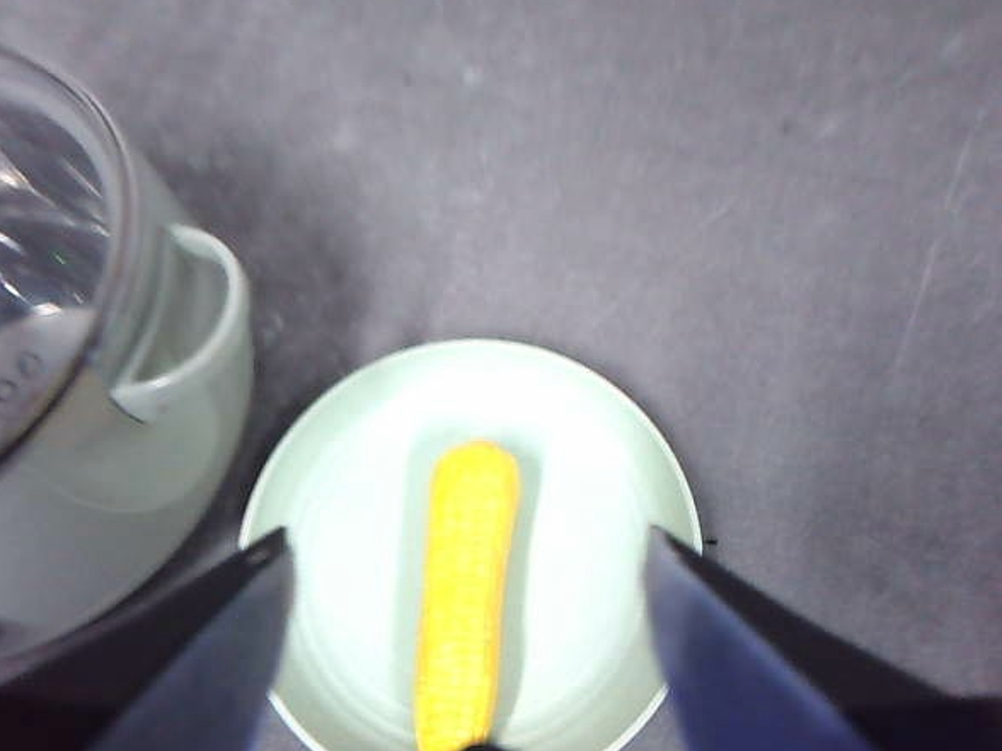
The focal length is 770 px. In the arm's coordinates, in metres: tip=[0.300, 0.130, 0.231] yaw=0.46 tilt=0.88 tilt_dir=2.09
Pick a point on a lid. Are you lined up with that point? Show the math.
Lid: at (16, 152)
Where the gripper would land if it went straight down: (499, 704)
Error right in the picture ≈ -0.215 m
Error up in the picture ≈ 0.226 m
Picture right, in the arm's axes = (cos(yaw), sin(yaw)) = (cos(0.46), sin(0.46)) = (0.896, 0.444)
Picture up, in the arm's axes = (-sin(yaw), cos(yaw)) = (-0.444, 0.896)
Move = error right * picture right + error up * picture up = -0.215 * (0.896, 0.444) + 0.226 * (-0.444, 0.896) = (-0.293, 0.107) m
Target = tip + move = (0.300, 0.130) + (-0.293, 0.107) = (0.007, 0.237) m
Length of the move = sqrt((-0.293)^2 + 0.107^2) = 0.312 m
Lined up (within 0.02 m)? 0.312 >= 0.02, so no
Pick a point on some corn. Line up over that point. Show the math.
Corn: at (477, 481)
Where the gripper would land if it went straight down: (499, 704)
Error right in the picture ≈ -0.007 m
Error up in the picture ≈ 0.086 m
Picture right, in the arm's axes = (cos(yaw), sin(yaw)) = (cos(0.46), sin(0.46)) = (0.896, 0.444)
Picture up, in the arm's axes = (-sin(yaw), cos(yaw)) = (-0.444, 0.896)
Move = error right * picture right + error up * picture up = -0.007 * (0.896, 0.444) + 0.086 * (-0.444, 0.896) = (-0.044, 0.074) m
Target = tip + move = (0.300, 0.130) + (-0.044, 0.074) = (0.256, 0.204) m
Length of the move = sqrt((-0.044)^2 + 0.074^2) = 0.086 m
Already lined up (within 0.02 m)? 0.086 >= 0.02, so no
